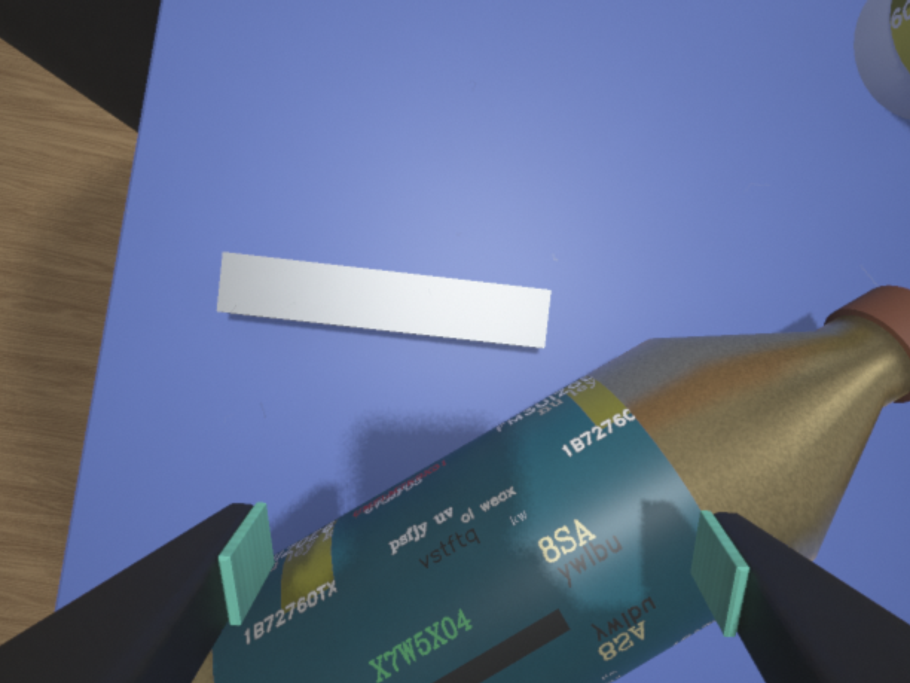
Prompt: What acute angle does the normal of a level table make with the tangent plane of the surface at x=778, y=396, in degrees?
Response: 51 deg.

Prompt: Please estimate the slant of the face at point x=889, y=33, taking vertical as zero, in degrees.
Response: 1 deg.

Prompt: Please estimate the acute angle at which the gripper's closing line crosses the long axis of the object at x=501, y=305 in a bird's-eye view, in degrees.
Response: 6 deg.

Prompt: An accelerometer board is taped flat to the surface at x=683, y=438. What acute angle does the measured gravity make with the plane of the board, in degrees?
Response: 61 deg.

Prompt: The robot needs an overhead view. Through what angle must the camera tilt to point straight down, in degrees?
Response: 1 deg.

